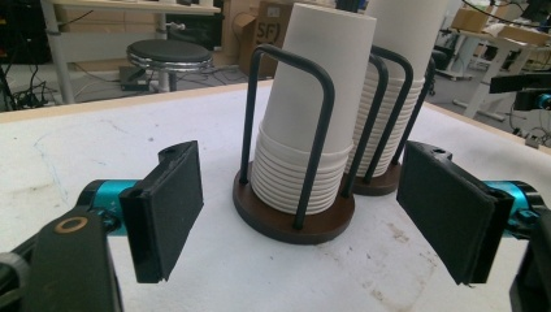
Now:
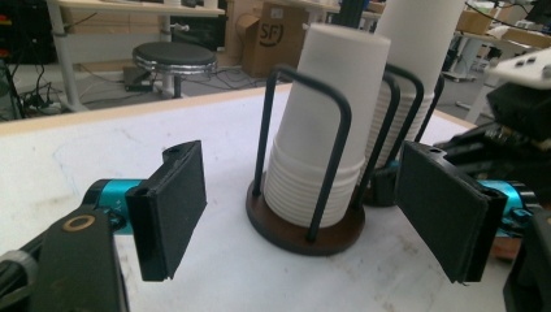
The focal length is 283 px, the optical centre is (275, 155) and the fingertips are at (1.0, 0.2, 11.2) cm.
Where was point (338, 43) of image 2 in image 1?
[322, 19]
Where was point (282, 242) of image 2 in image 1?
[269, 230]
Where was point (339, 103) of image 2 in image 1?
[322, 79]
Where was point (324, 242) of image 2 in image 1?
[311, 230]
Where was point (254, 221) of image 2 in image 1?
[240, 210]
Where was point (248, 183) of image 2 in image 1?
[236, 172]
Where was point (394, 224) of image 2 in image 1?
[385, 212]
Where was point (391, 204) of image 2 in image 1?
[383, 194]
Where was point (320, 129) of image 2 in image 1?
[305, 110]
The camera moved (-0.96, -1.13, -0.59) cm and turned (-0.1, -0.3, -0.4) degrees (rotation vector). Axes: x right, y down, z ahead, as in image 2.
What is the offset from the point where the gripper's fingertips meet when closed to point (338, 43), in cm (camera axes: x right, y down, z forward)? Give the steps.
In image 1: (322, 19)
Lens distortion: small
Without the rotation = (322, 19) rotated by (0.1, 0.3, 0.4) degrees = (325, 19)
Shift in y = 19 − 43 = -24 px
Pixels from centre = 19 − 155 = -136 px
Depth = (focal length × move down − pixels from centre × move ahead) ÷ shift = (283 × (-1.13) − (-136) × (-0.59)) ÷ (-24) = (-319.79 − 80.24) ÷ (-24) = -400.03 ÷ (-24) = 16.7 cm
Right of the camera = (x − centre x) × depth ÷ focal length = (338 − 275) × 16.7 ÷ 283 = 3.7 cm
Down from the camera = (y − centre y) × depth ÷ focal length = (43 − 155) × 16.7 ÷ 283 = -6.6 cm
Offset = (right, down, depth) − fingertips = (3.7, -6.6, 16.7) − (1.0, 0.2, 11.2) = (2.7, -6.8, 5.5) cm
Is that point where the fingertips would close? no
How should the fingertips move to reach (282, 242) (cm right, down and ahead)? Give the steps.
In image 1: (269, 230)
Lens distortion: small
Without the rotation = (269, 230) rotated by (0.1, 0.3, 0.4) degrees = (270, 229)
Shift in y = 229 − 242 = -13 px
Pixels from centre = 229 − 155 = 74 px
Depth = (focal length × move down − pixels from centre × move ahead) ÷ shift = (283 × (-1.13) − 74 × (-0.59)) ÷ (-13) = (-319.79 − (-43.66)) ÷ (-13) = -276.13 ÷ (-13) = 21.2 cm
Right of the camera = (x − centre x) × depth ÷ focal length = (282 − 275) × 21.2 ÷ 283 = 0.5 cm
Down from the camera = (y − centre y) × depth ÷ focal length = (242 − 155) × 21.2 ÷ 283 = 6.5 cm
Offset = (right, down, depth) − fingertips = (0.5, 6.5, 21.2) − (1.0, 0.2, 11.2) = (-0.5, 6.3, 10.0) cm
Is that point where the fingertips would close? no
